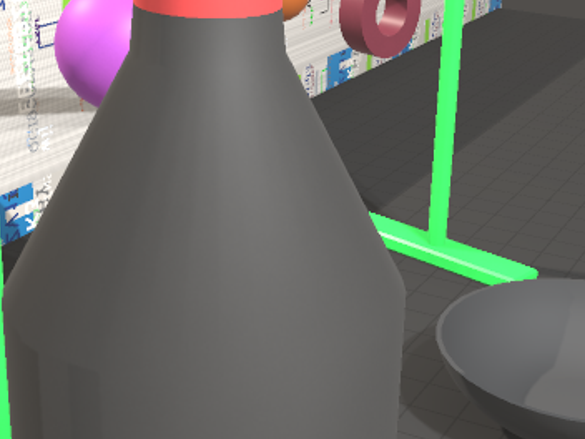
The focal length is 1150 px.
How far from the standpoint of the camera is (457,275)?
0.832 meters

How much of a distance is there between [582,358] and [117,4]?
13.91 inches

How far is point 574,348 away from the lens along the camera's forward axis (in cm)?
70.4

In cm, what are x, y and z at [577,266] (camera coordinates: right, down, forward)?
(21.4, 3.6, 85.0)

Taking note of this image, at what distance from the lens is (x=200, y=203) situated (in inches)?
8.69

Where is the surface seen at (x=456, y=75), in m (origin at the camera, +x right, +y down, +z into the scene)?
(0.115, -0.101, 0.803)

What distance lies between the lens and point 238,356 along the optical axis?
218mm

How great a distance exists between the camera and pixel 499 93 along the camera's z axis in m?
1.307

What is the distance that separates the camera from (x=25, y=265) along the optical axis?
0.242 metres

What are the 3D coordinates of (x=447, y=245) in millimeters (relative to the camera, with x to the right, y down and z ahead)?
(116, 19, 853)

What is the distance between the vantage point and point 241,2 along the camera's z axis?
222 mm

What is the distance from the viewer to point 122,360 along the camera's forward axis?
21.9cm

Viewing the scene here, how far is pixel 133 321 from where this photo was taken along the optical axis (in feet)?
0.721
